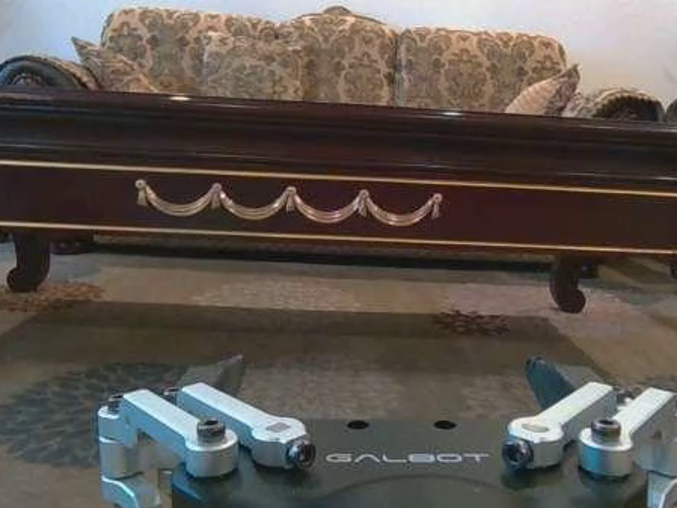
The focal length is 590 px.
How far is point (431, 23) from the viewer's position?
2.808 metres

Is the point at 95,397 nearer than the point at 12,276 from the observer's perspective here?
Yes

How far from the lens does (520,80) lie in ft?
8.334

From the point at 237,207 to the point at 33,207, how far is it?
30.1 centimetres

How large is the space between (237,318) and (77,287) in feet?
1.749

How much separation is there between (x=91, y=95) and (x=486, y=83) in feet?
6.728

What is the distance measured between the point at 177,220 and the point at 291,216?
0.172m

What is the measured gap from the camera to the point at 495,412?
104.3cm

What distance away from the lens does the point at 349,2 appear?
2.790 meters

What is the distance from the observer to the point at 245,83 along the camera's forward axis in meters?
2.390

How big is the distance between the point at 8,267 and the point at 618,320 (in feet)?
5.969

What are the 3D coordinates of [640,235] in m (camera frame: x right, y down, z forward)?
(0.473, -0.029, 0.907)

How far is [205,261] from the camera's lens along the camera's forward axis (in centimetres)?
207.0

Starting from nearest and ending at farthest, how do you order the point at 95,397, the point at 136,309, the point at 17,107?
the point at 17,107, the point at 95,397, the point at 136,309

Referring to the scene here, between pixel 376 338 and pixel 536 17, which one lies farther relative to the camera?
pixel 536 17

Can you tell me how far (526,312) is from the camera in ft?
5.409

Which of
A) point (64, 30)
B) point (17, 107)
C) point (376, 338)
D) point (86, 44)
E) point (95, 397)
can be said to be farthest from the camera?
point (64, 30)

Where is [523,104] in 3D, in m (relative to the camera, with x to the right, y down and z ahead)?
(0.737, -0.595, 2.301)

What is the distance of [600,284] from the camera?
2.013 meters

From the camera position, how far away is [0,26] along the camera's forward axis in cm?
277.8

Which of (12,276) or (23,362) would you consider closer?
(23,362)

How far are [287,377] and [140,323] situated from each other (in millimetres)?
467

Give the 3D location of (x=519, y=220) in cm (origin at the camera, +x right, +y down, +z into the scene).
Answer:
(27.9, -5.1, 89.9)
